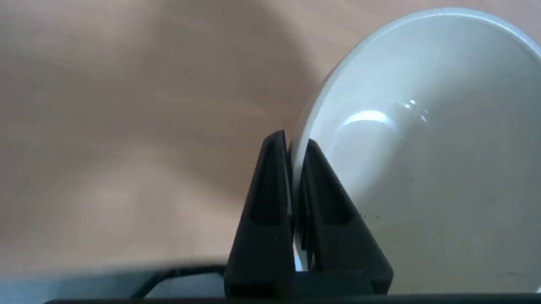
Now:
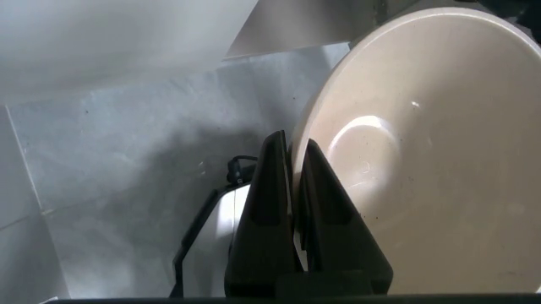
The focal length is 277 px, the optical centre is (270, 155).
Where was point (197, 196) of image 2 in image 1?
out of view
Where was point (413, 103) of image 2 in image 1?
moved
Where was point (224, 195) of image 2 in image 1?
out of view
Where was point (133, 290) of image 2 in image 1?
out of view
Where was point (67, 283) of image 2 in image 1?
out of view
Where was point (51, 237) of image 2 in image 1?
out of view
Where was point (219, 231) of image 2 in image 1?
out of view
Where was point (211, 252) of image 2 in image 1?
out of view
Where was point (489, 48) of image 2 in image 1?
moved
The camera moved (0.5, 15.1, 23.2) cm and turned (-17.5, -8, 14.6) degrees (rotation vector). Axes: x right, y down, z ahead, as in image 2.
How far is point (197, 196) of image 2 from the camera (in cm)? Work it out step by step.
Match in image 1: out of view, so can't triangulate
Estimated depth ~ 72.8 cm
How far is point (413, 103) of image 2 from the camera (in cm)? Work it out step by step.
Match in image 1: it moved, so can't triangulate
Estimated depth ~ 15.5 cm
